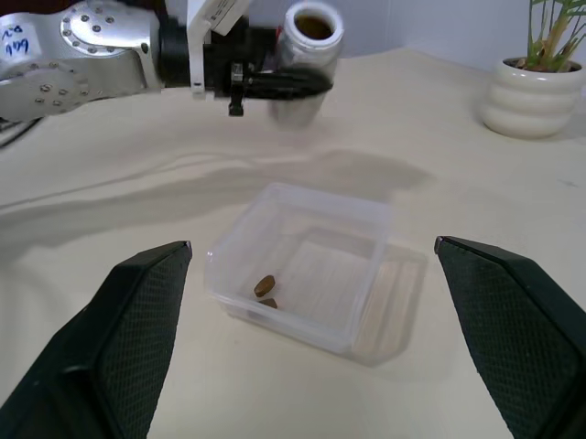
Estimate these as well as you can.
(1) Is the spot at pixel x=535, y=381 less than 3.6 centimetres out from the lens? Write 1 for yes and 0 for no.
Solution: 0
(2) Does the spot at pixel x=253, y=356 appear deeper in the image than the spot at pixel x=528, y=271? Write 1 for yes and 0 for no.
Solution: 1
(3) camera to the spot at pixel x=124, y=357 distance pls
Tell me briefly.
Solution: The distance between the lens and the spot at pixel x=124, y=357 is 6.2 centimetres.
